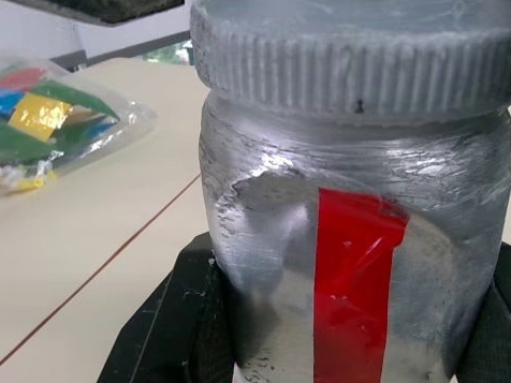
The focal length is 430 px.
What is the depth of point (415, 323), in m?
0.065
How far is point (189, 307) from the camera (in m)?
0.067
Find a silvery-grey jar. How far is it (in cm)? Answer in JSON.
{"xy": [361, 299], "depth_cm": 6.2}
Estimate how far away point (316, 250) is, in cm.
6.1
